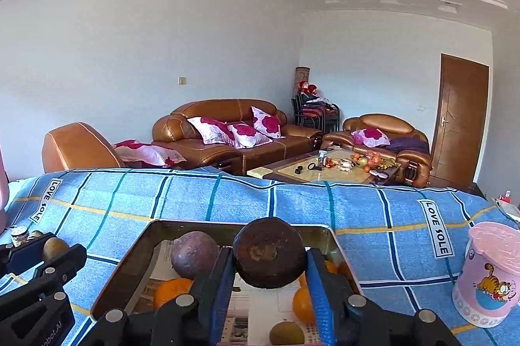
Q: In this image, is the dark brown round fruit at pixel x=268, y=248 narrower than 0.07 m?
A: yes
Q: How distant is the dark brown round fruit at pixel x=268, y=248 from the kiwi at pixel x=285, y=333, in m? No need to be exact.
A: 0.09
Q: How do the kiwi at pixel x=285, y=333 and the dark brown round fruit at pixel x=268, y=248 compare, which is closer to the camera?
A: dark brown round fruit
